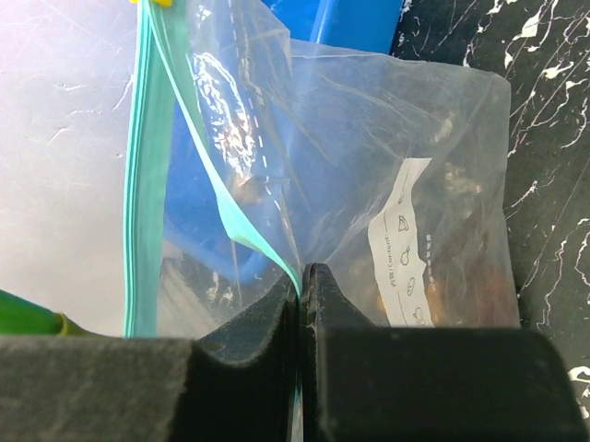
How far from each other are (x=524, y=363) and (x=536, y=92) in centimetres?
35.2

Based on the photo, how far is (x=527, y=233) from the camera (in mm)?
302

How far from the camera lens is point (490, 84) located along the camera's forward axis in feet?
1.102

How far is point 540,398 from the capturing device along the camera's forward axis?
2.9 cm

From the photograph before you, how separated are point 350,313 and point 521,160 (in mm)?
285

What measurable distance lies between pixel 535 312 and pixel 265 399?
29.5 centimetres

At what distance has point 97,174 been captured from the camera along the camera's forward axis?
24.46 inches

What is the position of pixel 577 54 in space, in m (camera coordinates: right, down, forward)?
(0.219, -0.129, 0.292)

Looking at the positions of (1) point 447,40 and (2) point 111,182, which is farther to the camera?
(2) point 111,182

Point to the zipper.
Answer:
(145, 166)

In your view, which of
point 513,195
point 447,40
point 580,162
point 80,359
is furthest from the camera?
point 447,40

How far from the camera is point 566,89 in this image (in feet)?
0.965

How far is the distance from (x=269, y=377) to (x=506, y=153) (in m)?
0.320

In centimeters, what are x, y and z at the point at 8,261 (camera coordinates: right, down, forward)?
(-41.0, 5.9, 60.3)

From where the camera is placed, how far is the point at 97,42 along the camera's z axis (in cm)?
55.4

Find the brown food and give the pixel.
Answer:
(486, 302)

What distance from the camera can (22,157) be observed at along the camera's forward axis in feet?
1.836

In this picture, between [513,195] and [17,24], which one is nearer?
[513,195]

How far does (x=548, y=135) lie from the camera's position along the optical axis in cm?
29.9
